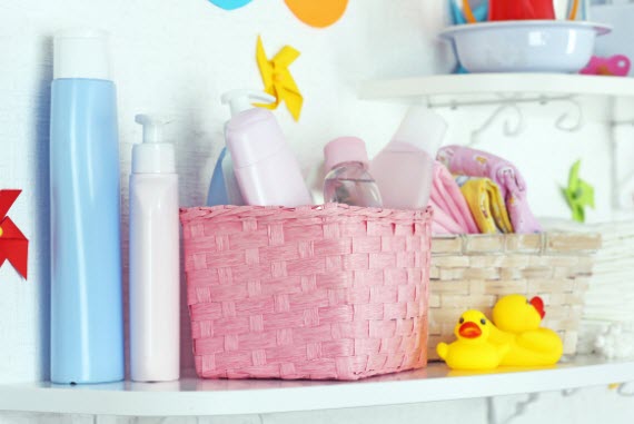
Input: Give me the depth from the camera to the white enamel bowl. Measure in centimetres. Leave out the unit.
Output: 142
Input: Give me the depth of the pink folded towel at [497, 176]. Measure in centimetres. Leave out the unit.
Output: 146
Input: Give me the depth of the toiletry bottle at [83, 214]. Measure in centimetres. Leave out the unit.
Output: 118
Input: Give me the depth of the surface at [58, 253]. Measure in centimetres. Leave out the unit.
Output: 118
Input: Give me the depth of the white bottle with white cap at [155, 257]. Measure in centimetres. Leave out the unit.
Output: 120
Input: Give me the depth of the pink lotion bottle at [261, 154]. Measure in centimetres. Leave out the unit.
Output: 122
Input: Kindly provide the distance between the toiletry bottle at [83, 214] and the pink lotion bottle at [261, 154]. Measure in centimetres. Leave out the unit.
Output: 14
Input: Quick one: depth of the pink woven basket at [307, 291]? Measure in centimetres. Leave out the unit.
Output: 120
